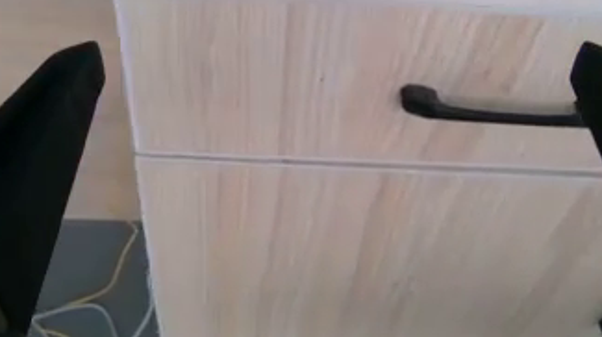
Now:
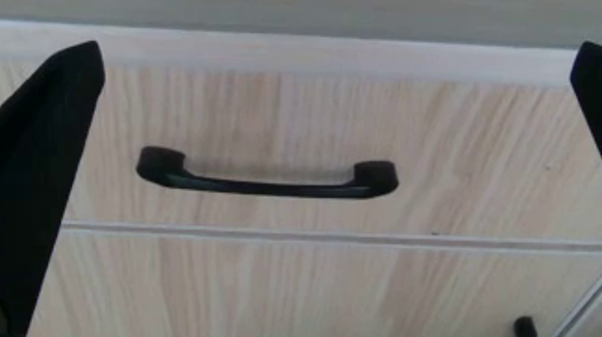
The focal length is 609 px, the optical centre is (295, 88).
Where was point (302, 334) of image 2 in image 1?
[474, 268]
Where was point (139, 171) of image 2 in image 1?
[401, 104]
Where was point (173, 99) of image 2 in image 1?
[448, 40]
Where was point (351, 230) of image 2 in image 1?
[550, 164]
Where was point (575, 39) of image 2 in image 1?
out of view
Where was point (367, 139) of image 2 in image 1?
hidden
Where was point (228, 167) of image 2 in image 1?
[468, 104]
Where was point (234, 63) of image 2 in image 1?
[517, 7]
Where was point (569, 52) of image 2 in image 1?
out of view
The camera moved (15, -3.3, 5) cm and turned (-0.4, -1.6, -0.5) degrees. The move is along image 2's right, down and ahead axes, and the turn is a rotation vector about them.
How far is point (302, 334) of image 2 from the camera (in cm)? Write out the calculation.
Match in image 1: (474, 268)
Lens distortion: small
Corrected for the turn = (474, 268) rotated by (0.4, 1.6, 0.5) degrees = (491, 267)
Shift in x = 491 − 302 = 189 px
Pixels from centre = 491 − 295 = 196 px
Depth = (focal length × move right − pixels from centre × move ahead) ÷ shift = (609 × 15 − 196 × 5) ÷ 189 = (9135 − 980) ÷ 189 = 8155 ÷ 189 = 43.1 cm
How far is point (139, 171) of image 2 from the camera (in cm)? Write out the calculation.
Match in image 1: (401, 104)
Lens distortion: small
Corrected for the turn = (401, 104) rotated by (0.4, 1.6, 0.5) degrees = (418, 101)
Shift in x = 418 − 139 = 279 px
Pixels from centre = 418 − 295 = 123 px
Depth = (focal length × move right − pixels from centre × move ahead) ÷ shift = (609 × 15 − 123 × 5) ÷ 279 = (9135 − 615) ÷ 279 = 8520 ÷ 279 = 30.5 cm
